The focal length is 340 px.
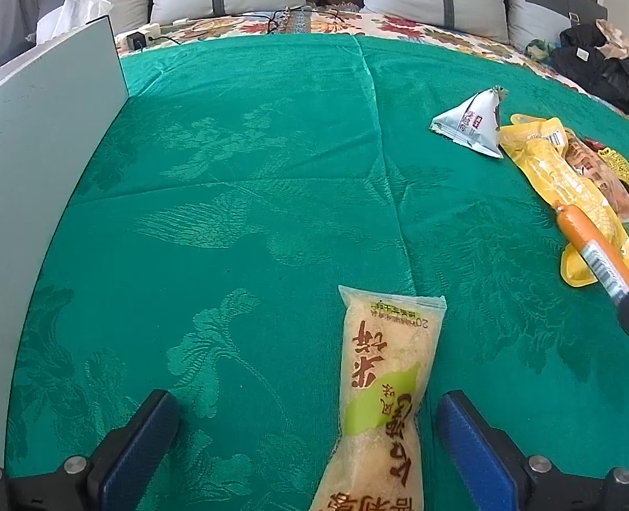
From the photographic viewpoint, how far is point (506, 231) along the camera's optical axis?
167 millimetres

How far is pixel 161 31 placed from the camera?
2.599 ft

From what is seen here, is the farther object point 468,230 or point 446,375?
point 468,230

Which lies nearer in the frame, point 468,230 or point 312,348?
point 312,348

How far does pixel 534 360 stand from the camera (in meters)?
0.118

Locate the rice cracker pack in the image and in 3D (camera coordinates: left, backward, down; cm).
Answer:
(378, 432), at (-1.8, -8.2, 4.8)

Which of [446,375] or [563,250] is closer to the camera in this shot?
[446,375]

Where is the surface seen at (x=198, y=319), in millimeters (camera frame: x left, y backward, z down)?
(47, -129, 25)

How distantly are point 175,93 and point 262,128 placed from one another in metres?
0.128

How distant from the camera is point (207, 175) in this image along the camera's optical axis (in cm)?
18.7

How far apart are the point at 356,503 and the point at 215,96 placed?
0.300 metres

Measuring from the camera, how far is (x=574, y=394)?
107 mm

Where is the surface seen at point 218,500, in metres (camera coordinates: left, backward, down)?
(0.032, -0.085, 0.079)

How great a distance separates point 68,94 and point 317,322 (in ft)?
0.776

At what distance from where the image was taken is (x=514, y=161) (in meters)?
0.215

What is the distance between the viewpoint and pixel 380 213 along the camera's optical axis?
0.169 metres

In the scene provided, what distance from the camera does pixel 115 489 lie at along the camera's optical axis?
2.16 inches

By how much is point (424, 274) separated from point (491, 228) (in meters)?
0.059
